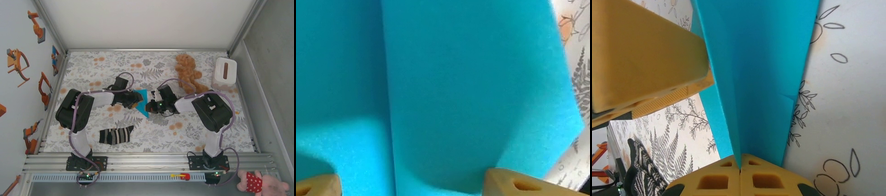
(1) What planar move lines the claw up with the paper located at <461, 64>, no forward motion?
Solution: right by 1.1 cm and up by 3.5 cm
